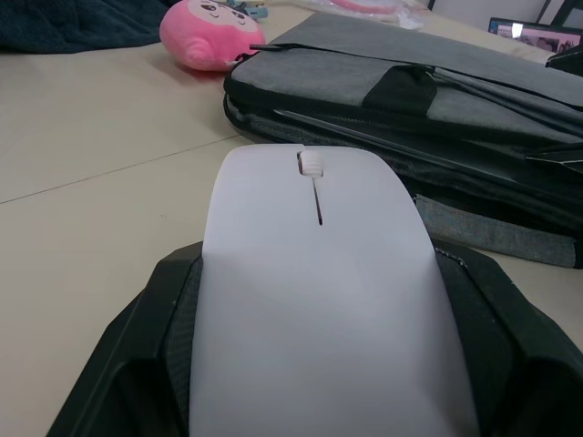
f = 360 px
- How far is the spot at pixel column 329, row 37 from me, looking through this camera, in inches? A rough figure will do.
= 12
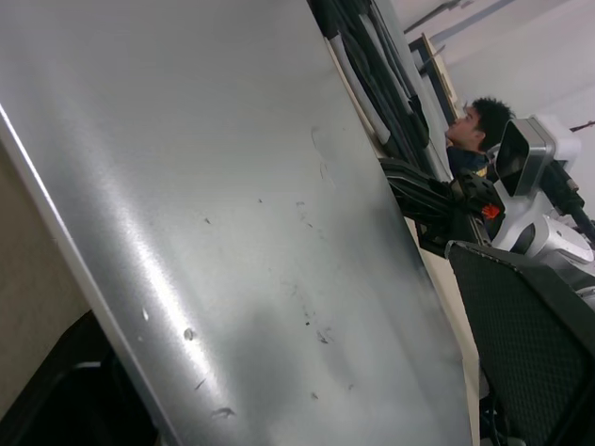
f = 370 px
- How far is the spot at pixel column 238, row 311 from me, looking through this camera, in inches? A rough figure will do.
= 3
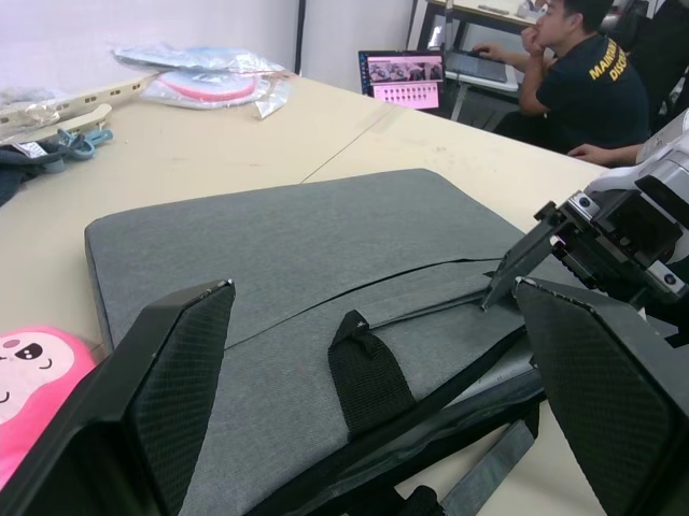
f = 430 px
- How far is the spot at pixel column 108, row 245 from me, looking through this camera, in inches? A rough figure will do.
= 12
